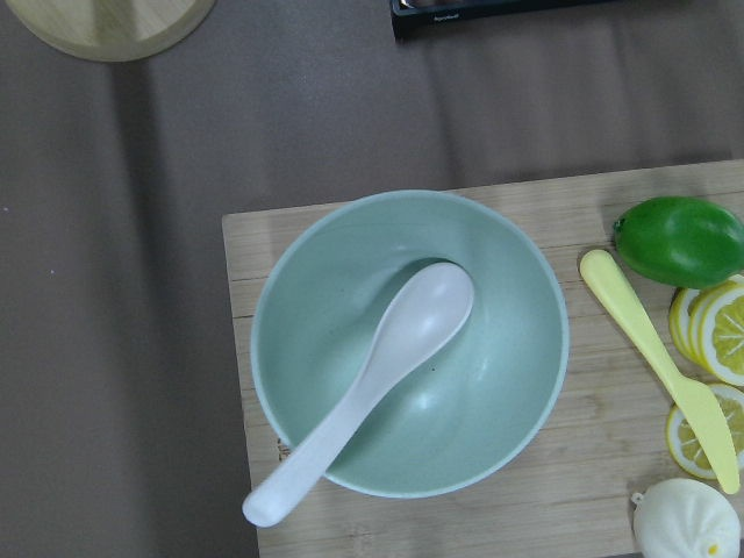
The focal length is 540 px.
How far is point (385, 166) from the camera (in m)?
0.344
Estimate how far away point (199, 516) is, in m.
0.342
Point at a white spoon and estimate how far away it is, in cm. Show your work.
Pixel: (384, 371)
Endpoints: (243, 510), (465, 272)
Span in pixels = √((465 − 243)² + (510 − 272)²) = 325 px
Physical span ≈ 14.7 cm
Distance from the camera = focal length × physical span ÷ span in pixels = 540 × 14.7 ÷ 325 = 24.4 cm
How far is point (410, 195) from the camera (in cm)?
21.7
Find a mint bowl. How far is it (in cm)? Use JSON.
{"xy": [512, 350], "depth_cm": 26.3}
